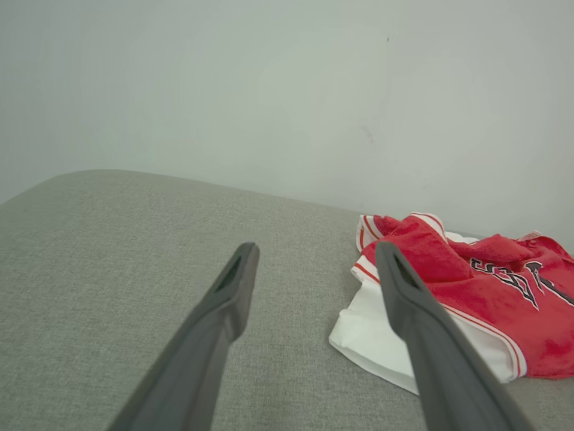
What's the depth of point (x=289, y=169) in this frame? Use centimeters. Format: JSON
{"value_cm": 60.6}
What's the depth of point (x=410, y=144) in this frame? Use centimeters. Format: JSON
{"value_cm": 57.2}
What's the depth of point (x=149, y=228) in this frame? Use centimeters. Format: JSON
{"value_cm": 29.5}
What's the depth of point (x=205, y=267) in this frame? Use centimeters. Format: JSON
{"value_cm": 25.4}
What's the depth of point (x=290, y=226) in this frame? Use centimeters. Format: JSON
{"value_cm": 33.3}
What's the depth of point (x=280, y=41) in this frame? Use centimeters. Format: JSON
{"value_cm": 48.6}
Can you tell how far point (x=49, y=342) is from the camera? Use centimeters. Format: JSON
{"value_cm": 18.3}
